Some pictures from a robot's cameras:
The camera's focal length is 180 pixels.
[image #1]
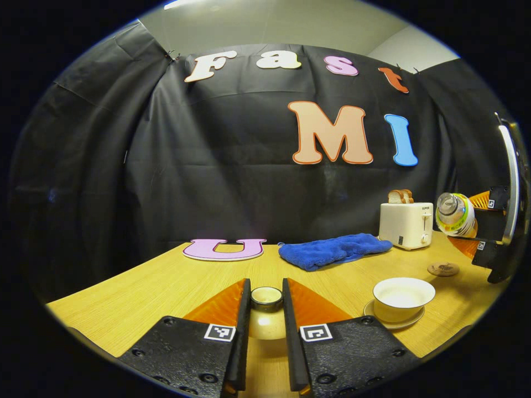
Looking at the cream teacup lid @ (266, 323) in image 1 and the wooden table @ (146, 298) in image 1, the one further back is the wooden table.
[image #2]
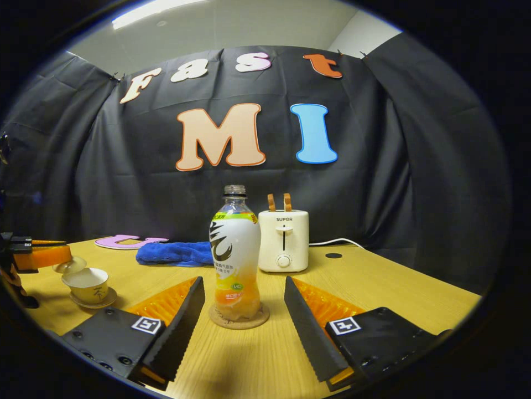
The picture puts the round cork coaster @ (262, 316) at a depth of 0.21 m.
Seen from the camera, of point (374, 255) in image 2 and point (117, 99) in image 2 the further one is point (117, 99) in image 2.
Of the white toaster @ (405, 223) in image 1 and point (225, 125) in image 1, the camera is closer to the white toaster @ (405, 223) in image 1.
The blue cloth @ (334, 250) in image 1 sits 0.42 m from the camera.
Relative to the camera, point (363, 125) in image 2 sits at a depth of 0.65 m.
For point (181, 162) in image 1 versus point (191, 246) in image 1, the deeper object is point (181, 162) in image 1.
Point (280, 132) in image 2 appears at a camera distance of 0.67 m.
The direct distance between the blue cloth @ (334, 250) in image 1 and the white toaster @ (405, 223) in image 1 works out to 0.29 m.
